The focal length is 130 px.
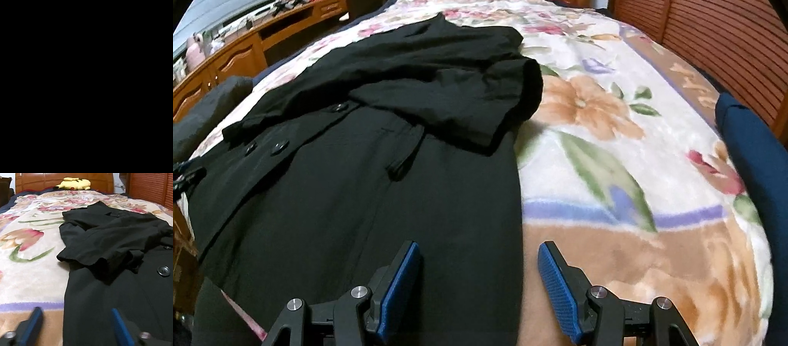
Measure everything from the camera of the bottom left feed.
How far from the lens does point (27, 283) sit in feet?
0.56

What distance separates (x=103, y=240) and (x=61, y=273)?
9.5 centimetres

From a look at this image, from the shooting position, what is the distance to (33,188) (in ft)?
4.94

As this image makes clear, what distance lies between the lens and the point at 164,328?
0.349ft

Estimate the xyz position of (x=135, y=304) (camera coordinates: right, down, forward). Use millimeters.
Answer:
(59, 52, 141)

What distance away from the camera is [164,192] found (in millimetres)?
993

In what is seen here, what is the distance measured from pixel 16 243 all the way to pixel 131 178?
70.10 inches

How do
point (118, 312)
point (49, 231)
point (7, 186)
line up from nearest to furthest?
1. point (118, 312)
2. point (49, 231)
3. point (7, 186)

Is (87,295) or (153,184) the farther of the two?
(153,184)

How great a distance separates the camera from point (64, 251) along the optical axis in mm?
225

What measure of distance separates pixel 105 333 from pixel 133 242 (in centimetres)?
19.2

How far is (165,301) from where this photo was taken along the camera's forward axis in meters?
0.14

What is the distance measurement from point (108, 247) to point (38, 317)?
0.17m

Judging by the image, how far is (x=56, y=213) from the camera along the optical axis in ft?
1.84

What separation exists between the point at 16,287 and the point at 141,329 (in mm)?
165

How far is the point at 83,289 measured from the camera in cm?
15.3

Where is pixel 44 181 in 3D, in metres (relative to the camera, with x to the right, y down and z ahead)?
(-0.552, -1.112, 1.512)

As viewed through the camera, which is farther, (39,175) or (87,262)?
(39,175)

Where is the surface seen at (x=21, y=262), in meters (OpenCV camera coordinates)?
(-0.120, 0.003, 0.221)

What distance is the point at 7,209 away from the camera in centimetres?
81.9

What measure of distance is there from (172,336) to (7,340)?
14.9cm

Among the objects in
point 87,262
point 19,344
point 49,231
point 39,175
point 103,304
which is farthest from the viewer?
point 39,175

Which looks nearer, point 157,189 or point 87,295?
point 87,295
